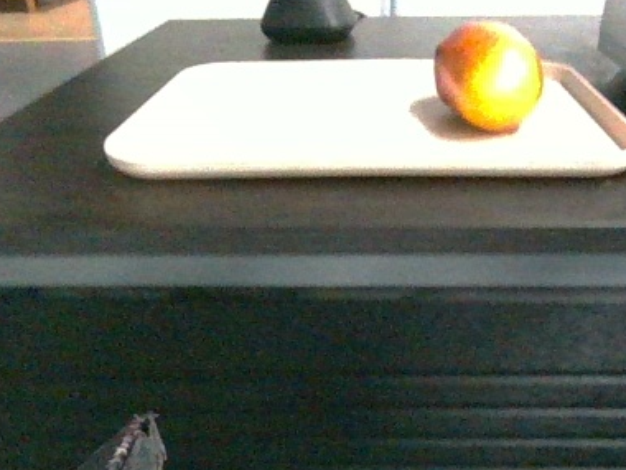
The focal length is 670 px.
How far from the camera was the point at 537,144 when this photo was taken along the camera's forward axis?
393 mm

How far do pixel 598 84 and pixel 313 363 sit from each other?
33.6 cm

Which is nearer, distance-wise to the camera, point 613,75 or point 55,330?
point 55,330

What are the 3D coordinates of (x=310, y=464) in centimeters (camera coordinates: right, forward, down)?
(-0.2, 36.7, 13.0)

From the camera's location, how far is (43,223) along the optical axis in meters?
0.34

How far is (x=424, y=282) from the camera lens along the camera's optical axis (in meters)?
0.32

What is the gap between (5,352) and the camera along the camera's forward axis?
36.1 cm

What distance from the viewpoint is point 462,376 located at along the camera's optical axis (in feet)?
1.10

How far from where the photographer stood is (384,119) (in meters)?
0.45

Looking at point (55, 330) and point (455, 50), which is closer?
point (55, 330)

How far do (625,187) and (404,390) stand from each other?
0.515 feet

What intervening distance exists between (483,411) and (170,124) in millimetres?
278

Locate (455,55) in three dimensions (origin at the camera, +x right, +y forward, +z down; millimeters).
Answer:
(89, 417, -112)

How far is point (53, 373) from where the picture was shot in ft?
1.19

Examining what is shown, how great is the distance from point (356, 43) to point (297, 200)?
388 mm

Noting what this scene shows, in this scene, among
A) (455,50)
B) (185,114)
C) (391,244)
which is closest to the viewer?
(391,244)

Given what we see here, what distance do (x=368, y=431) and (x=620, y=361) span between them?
0.452ft

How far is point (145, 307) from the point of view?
339 millimetres

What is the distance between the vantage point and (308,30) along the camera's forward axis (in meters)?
0.69

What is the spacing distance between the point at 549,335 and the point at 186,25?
63.4 cm

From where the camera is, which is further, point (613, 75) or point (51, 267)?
point (613, 75)

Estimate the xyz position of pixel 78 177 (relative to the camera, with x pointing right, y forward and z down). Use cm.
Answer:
(-13.2, 38.9, -3.2)

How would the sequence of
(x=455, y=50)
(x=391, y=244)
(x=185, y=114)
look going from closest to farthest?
(x=391, y=244)
(x=455, y=50)
(x=185, y=114)
